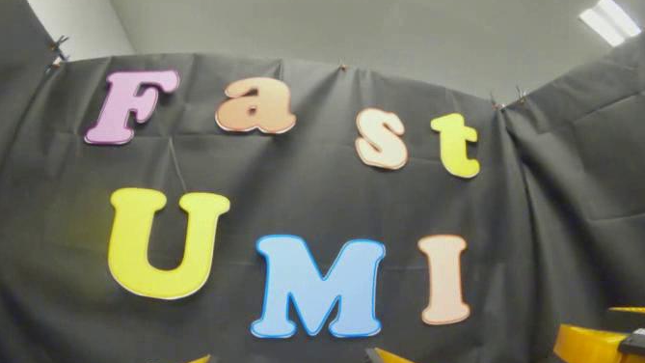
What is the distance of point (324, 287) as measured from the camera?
2.590 feet

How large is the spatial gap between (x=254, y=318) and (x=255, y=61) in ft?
3.160

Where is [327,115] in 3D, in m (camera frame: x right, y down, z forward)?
(0.019, -0.251, 1.008)

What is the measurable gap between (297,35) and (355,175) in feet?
5.700

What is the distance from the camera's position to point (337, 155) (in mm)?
962

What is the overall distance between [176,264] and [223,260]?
4.96 inches

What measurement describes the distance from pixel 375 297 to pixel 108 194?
84.4cm

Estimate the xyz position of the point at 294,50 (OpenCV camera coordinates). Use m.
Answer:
(-0.194, -1.193, 2.259)

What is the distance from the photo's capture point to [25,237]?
57.0 centimetres

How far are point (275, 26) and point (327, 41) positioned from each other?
1.356 feet

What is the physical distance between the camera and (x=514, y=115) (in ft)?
3.751

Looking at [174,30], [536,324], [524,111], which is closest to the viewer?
[536,324]

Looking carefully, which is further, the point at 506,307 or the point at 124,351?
the point at 506,307

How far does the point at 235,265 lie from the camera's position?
0.758m

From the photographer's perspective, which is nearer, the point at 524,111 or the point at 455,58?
the point at 524,111

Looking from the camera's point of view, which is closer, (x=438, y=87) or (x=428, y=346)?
(x=428, y=346)

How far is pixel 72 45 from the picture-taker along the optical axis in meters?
1.241

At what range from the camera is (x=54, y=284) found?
55.7 cm

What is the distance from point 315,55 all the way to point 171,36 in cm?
119.7

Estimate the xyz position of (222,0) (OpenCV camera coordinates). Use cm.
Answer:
(-65.6, -150.9, 177.4)

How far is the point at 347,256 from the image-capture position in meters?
0.845

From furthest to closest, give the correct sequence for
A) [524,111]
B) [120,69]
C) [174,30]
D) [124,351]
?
1. [174,30]
2. [524,111]
3. [120,69]
4. [124,351]

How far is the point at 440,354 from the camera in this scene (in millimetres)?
747
